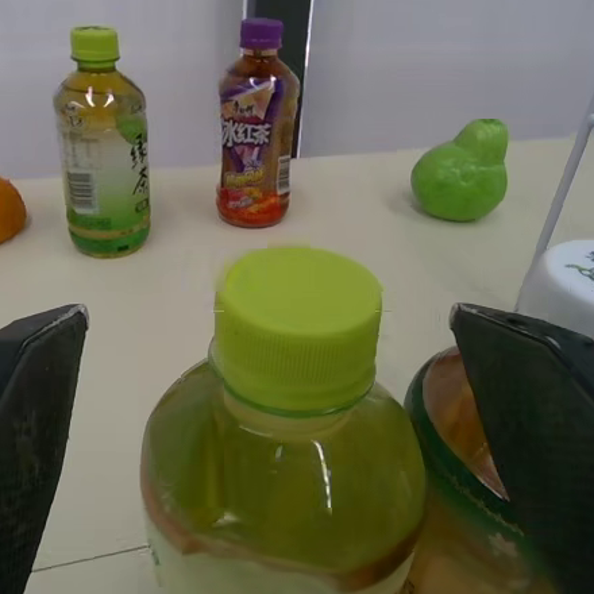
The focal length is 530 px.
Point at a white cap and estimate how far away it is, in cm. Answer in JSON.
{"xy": [591, 289], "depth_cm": 9.1}
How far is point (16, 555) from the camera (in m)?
0.067
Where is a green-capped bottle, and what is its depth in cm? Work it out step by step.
Pixel: (99, 104)
Endpoints: (95, 27), (109, 256)
Size in pixels = sqrt((109 - 95)^2 + (256 - 27)^2) = 229 px
Real size: about 15.5 cm
Depth = focal length * real size / size in pixels = 530 * 15.5 / 229 = 35.9 cm
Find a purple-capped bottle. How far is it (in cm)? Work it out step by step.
Pixel: (258, 91)
Endpoints: (257, 226), (260, 18)
Size in pixels = sqrt((260 - 257)^2 + (226 - 18)^2) = 208 px
Real size: about 15.4 cm
Depth = focal length * real size / size in pixels = 530 * 15.4 / 208 = 39.2 cm
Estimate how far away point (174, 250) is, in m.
0.410
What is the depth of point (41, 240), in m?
0.418
